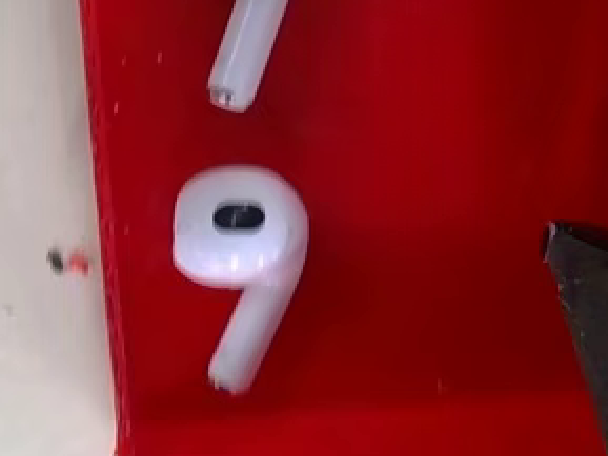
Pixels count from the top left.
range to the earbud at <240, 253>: 0.116 m
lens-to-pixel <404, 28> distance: 0.124 m
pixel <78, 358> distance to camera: 0.129 m
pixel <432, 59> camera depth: 0.125 m
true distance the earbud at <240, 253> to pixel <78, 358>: 0.034 m
